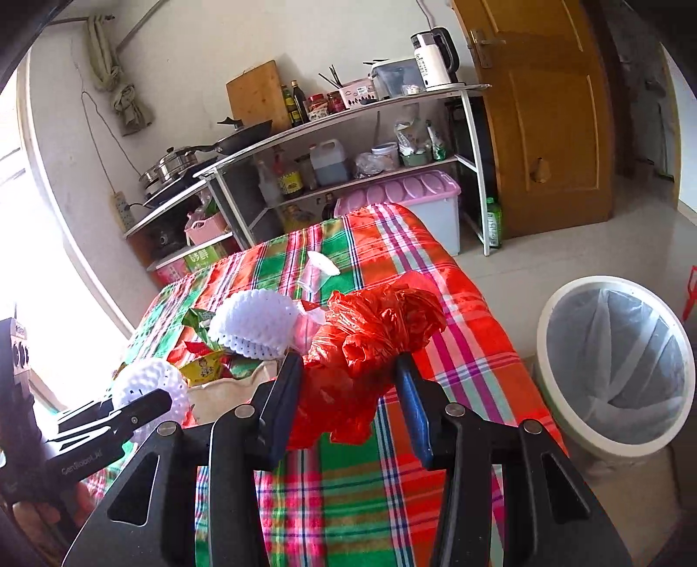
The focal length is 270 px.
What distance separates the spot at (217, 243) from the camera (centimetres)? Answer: 120.3
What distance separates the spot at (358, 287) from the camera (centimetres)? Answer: 30.6
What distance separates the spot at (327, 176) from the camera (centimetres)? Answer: 119.2
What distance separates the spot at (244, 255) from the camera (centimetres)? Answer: 49.4
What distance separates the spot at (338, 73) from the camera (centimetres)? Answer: 99.0
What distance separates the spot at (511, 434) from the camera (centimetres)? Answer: 6.6
